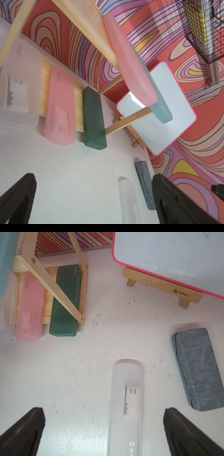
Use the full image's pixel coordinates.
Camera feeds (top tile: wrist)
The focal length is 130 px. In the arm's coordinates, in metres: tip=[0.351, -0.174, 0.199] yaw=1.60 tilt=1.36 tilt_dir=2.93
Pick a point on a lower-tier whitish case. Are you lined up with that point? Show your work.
Lower-tier whitish case: pixel (16, 90)
Where the gripper would land if lowered straight down: (3, 211)
Gap right in the picture ≈ -0.071 m (as if seen from straight overhead; perspective puts the point's pixel right of the landing spot)
Gap up in the picture ≈ 0.160 m
Picture right, in the arm's axes = (cos(yaw), sin(yaw)) = (cos(1.60), sin(1.60)) = (-0.029, 1.000)
Picture up, in the arm's axes = (-sin(yaw), cos(yaw)) = (-1.000, -0.029)
Move = gap right × picture right + gap up × picture up = -0.071 × (-0.029, 1.000) + 0.160 × (-1.000, -0.029) = (-0.158, -0.076) m
Goal = tip + move = (0.351, -0.174) + (-0.158, -0.076) = (0.193, -0.250) m
Length of the move = √((-0.158)² + (-0.076)²) = 0.175 m
Lined up (within 0.02 m)? 0.175 ≥ 0.02, so no
